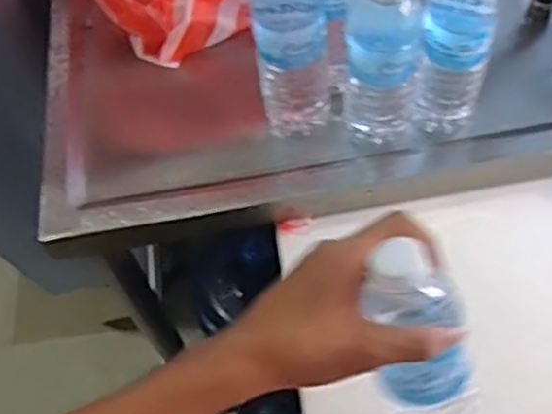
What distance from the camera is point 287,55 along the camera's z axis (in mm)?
587

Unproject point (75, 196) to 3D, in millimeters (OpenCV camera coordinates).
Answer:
(-185, -10, 673)

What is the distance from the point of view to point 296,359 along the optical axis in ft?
1.276

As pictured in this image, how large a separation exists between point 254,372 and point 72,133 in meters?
0.395

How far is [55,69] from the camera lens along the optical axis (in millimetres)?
749

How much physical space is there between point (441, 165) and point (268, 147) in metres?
0.170

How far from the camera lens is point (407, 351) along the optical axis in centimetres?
38.8

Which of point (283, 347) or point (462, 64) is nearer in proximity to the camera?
point (283, 347)

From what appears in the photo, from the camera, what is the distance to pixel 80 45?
2.519 feet

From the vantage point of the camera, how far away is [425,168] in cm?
67.2

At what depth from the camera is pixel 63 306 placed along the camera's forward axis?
5.085 ft

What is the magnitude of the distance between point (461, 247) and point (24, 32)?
64.7cm

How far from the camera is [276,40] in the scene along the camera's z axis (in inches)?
22.83

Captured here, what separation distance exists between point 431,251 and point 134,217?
326 millimetres

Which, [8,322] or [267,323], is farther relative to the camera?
[8,322]

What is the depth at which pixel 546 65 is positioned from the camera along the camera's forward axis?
2.523 ft

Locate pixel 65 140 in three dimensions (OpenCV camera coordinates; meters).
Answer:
(-0.203, -0.065, 0.702)

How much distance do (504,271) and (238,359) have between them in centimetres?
34.9

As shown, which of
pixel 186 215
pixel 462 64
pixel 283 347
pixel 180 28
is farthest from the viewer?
pixel 180 28

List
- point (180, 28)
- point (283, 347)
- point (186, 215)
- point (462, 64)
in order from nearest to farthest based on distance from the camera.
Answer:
point (283, 347) < point (462, 64) < point (186, 215) < point (180, 28)

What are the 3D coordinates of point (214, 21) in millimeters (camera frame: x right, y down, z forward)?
(-65, -196, 752)

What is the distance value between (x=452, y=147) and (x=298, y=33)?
0.649 feet

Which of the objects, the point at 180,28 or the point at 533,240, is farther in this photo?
the point at 180,28
